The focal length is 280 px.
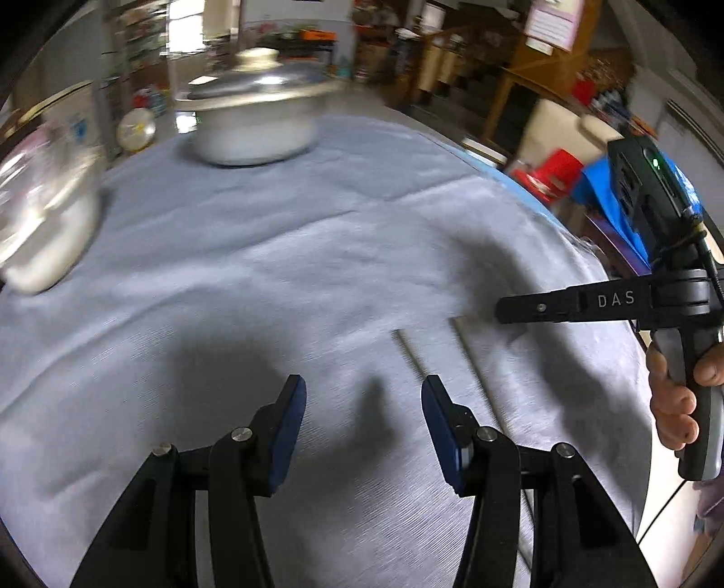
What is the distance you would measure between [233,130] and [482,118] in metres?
2.50

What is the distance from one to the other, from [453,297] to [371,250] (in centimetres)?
7.7

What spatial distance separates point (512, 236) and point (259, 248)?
26.6 cm

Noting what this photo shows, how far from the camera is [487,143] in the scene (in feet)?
5.70

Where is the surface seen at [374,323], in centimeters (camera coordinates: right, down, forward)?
(0.9, 0.9, 18.7)

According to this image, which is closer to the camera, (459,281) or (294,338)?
(294,338)

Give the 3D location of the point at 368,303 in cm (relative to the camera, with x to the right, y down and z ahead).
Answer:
(0.5, -0.5, 19.6)

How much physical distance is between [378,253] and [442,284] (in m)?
0.06

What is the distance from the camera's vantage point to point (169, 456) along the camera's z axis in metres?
0.06

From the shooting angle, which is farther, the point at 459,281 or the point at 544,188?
the point at 544,188

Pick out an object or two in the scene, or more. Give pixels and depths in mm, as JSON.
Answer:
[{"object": "lidded metal pot", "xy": [253, 122], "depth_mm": 230}]

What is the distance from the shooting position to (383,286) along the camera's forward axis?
0.21 metres

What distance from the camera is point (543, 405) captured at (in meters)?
0.17

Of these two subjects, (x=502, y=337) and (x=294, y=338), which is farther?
(x=502, y=337)

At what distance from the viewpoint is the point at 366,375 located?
0.547ft

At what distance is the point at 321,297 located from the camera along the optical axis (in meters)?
0.19

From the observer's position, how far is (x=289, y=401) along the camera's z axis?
0.10m

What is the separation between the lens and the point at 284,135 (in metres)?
0.26
